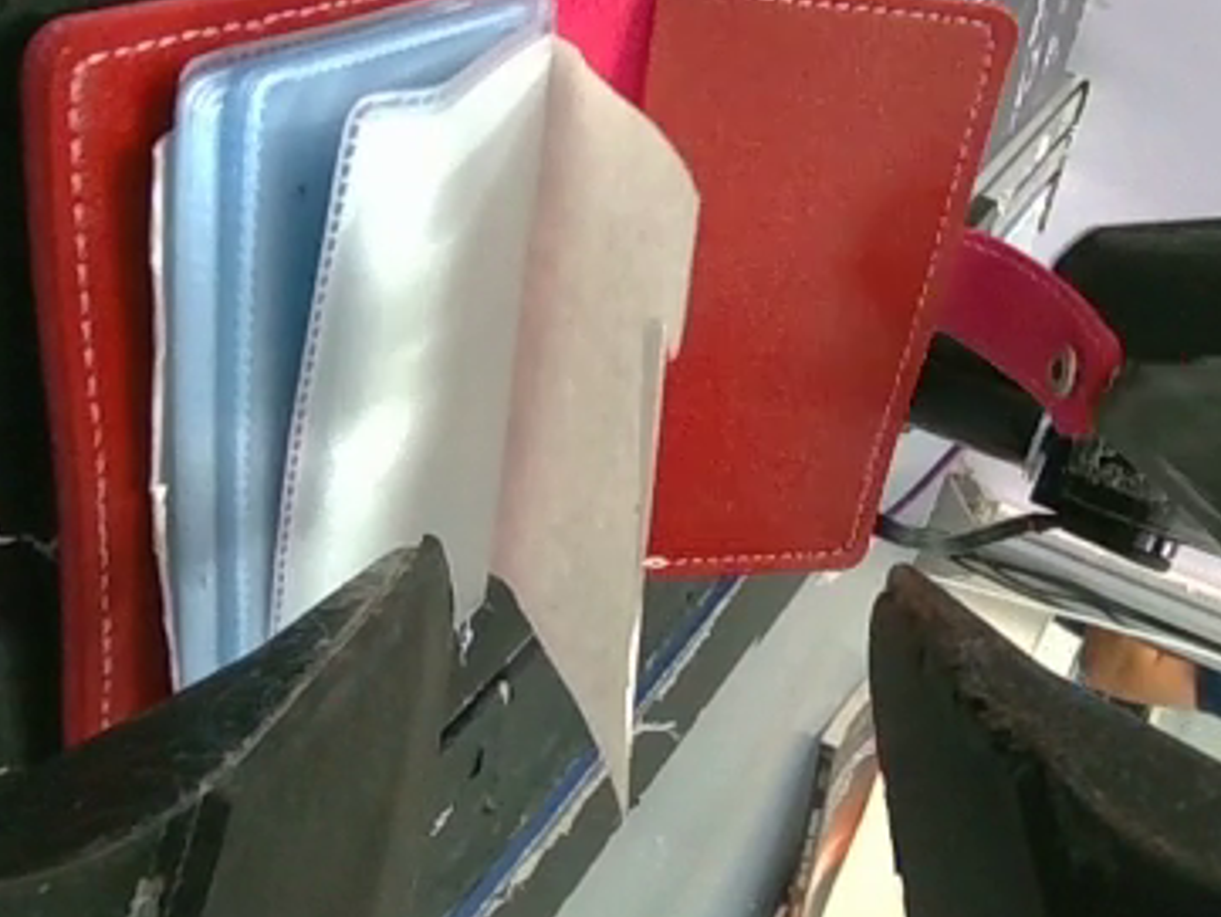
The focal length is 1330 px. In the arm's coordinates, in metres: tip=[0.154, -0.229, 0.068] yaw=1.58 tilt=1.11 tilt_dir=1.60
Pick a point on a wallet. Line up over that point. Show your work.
Wallet: pixel (823, 109)
Going straight down, the gripper lands at: (392, 473)
Offset right in the image ≈ 0.085 m
Offset up in the image ≈ 0.004 m
Image right, in the arm's axes = (cos(yaw), sin(yaw)) = (cos(1.58), sin(1.58)) = (-0.009, 1.000)
Image up, in the arm's axes = (-sin(yaw), cos(yaw)) = (-1.000, -0.009)
Move = offset right · image right + offset up · image up = 0.085 · (-0.009, 1.000) + 0.004 · (-1.000, -0.009) = (-0.005, 0.085) m
New position = tip + move = (0.154, -0.229) + (-0.005, 0.085) = (0.149, -0.144) m
Distance to move = √((-0.005)² + 0.085²) = 0.085 m
Lined up already (within 0.02 m)? 0.085 ≥ 0.02, so no
